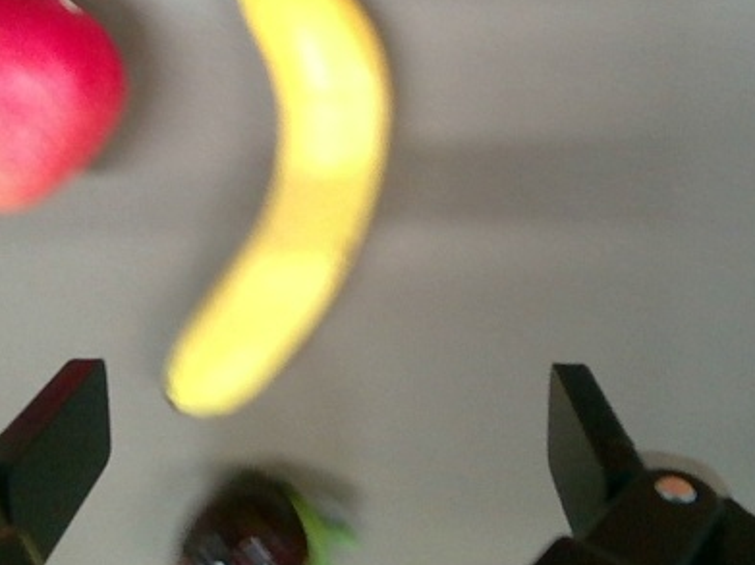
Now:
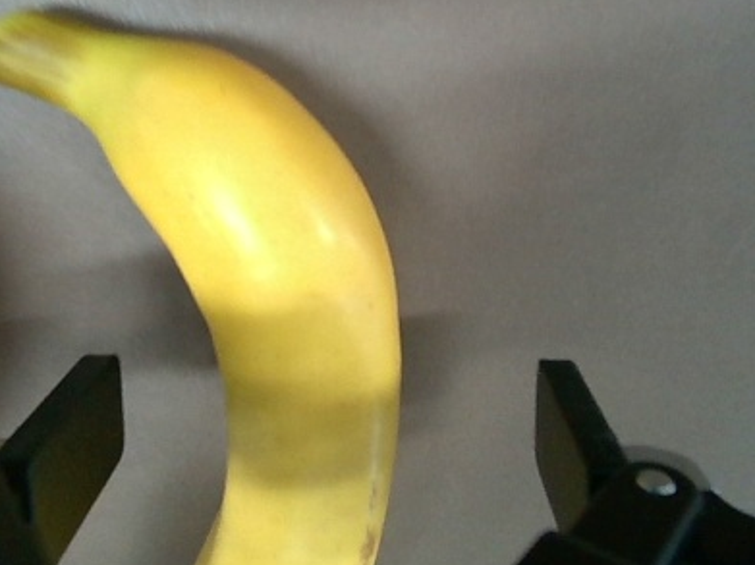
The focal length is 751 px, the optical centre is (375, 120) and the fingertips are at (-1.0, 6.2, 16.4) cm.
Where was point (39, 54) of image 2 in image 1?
out of view
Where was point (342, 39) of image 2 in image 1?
out of view
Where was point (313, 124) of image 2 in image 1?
[365, 14]
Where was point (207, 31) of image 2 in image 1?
out of view
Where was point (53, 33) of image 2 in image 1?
out of view
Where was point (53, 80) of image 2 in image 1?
out of view
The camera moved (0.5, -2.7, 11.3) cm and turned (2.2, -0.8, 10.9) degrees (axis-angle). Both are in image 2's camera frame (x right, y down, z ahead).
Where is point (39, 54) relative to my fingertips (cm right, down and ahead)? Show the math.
In image 1: out of view, so can't triangulate
Depth ≈ 14.7 cm
Right of the camera = (x − centre x) × depth / focal length = (39 − 375) × 14.7 / 751 = -6.6 cm
Down from the camera = (y − centre y) × depth / focal length = (54 − 120) × 14.7 / 751 = -1.3 cm
From the fingertips = (right, down, depth) − fingertips = (-6.6, -1.3, 14.7) − (-1.0, 6.2, 16.4) = (-5.6, -7.5, -1.7) cm
Would closing now pinch that exact spot? no
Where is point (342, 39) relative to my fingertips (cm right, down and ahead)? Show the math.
In image 1: out of view, so can't triangulate
Depth ≈ 16.2 cm
Right of the camera = (x − centre x) × depth / focal length = (342 − 375) × 16.2 / 751 = -0.7 cm
Down from the camera = (y − centre y) × depth / focal length = (39 − 120) × 16.2 / 751 = -1.7 cm
From the fingertips = (right, down, depth) − fingertips = (-0.7, -1.7, 16.2) − (-1.0, 6.2, 16.4) = (0.3, -7.9, -0.2) cm
Would closing now pinch that exact spot? no
